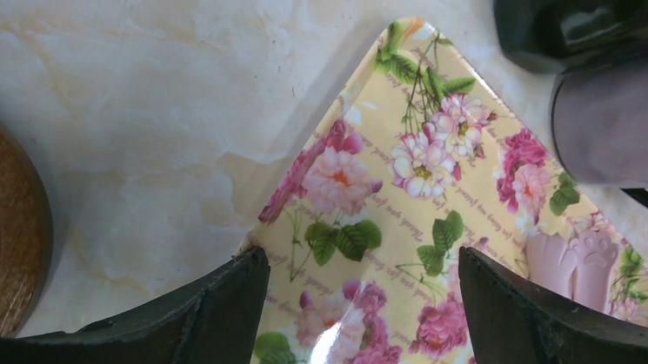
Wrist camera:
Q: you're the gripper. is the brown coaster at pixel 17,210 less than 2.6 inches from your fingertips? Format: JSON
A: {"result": false}
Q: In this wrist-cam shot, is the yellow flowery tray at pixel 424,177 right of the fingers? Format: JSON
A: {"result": true}
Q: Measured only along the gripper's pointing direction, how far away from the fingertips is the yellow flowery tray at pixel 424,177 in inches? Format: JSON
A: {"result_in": 2}
